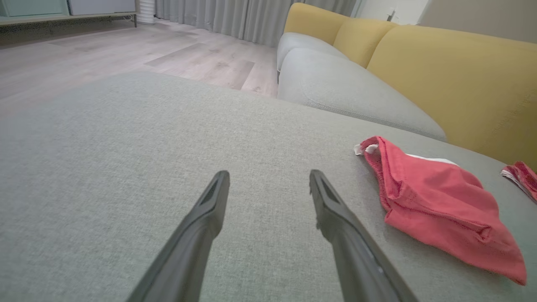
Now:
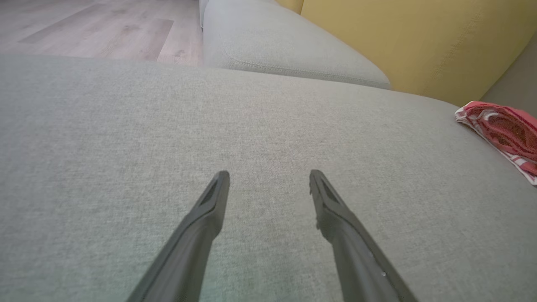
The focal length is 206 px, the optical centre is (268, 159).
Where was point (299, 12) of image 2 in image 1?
[366, 67]
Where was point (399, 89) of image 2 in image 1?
[456, 145]
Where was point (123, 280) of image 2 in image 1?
[276, 193]
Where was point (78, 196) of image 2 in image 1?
[251, 156]
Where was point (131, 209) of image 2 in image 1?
[275, 167]
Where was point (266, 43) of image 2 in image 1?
[337, 91]
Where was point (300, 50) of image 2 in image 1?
[365, 100]
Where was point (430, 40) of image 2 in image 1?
[489, 104]
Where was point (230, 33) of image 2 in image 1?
[309, 80]
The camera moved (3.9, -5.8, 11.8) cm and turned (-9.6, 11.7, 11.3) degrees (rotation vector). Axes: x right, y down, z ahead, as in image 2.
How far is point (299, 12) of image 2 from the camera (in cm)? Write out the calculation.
Match in image 1: (366, 67)
Lens distortion: small
Corrected for the turn = (366, 67) rotated by (9.6, -11.7, -11.3) degrees = (302, 15)
Shift in x = 302 - 299 = 3 px, too small to triangulate
Estimated depth ≈ 138.3 cm
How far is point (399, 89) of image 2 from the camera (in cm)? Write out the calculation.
Match in image 1: (456, 145)
Lens distortion: too large to triangulate
Estimated depth ≈ 66.8 cm
